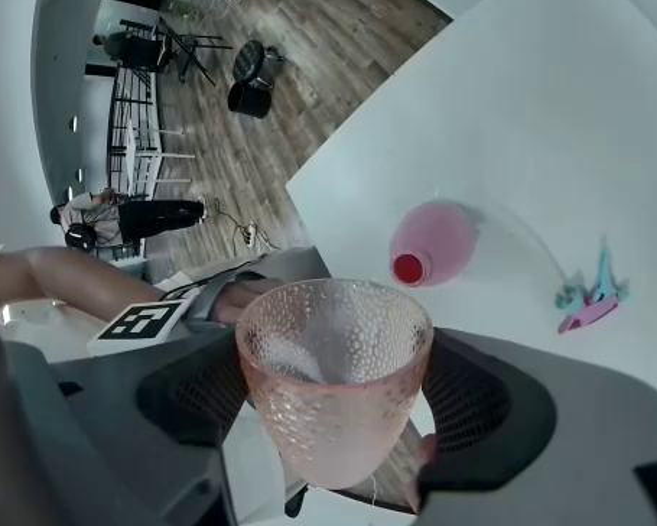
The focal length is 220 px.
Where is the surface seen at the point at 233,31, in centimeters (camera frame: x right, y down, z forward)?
(-108.0, -241.7, 144.8)

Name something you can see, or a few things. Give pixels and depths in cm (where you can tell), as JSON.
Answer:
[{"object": "clear pink dimpled cup", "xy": [332, 376]}, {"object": "container", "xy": [435, 243], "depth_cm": 15.4}]

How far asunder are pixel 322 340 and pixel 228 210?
7.265 feet

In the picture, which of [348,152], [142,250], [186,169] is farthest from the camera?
[142,250]

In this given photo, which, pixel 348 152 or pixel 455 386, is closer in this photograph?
pixel 455 386

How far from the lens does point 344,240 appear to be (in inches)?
13.74

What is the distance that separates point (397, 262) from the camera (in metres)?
0.149

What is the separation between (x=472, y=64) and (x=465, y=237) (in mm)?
215

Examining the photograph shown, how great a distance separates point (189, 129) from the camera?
7.573 feet

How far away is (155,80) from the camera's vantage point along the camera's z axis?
2778mm

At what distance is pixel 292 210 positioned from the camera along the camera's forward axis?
151.0 cm

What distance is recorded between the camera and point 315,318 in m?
0.111

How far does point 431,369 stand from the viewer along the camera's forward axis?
8.1cm

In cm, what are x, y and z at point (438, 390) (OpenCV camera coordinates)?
(4.2, 5.2, 7.7)

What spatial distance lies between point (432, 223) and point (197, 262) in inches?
128.25

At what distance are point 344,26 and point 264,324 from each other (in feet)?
5.493

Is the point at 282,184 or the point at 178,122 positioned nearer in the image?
the point at 282,184

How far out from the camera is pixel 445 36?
16.6 centimetres
